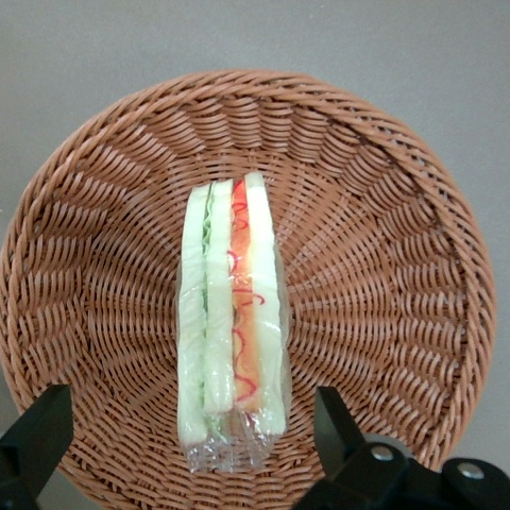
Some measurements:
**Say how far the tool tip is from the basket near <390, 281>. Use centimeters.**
17.0

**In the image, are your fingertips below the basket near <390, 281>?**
yes

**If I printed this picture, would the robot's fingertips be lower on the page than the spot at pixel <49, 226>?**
yes

